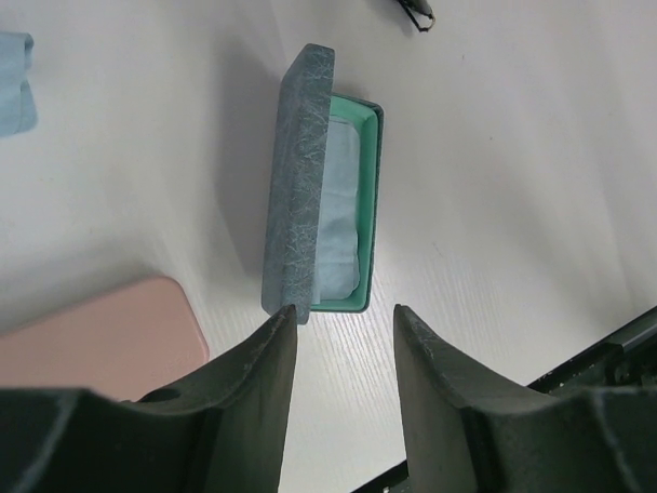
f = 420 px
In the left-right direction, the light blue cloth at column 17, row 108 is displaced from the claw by 7.6 inches to the left.
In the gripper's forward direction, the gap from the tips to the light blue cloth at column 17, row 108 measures 5.7 inches.
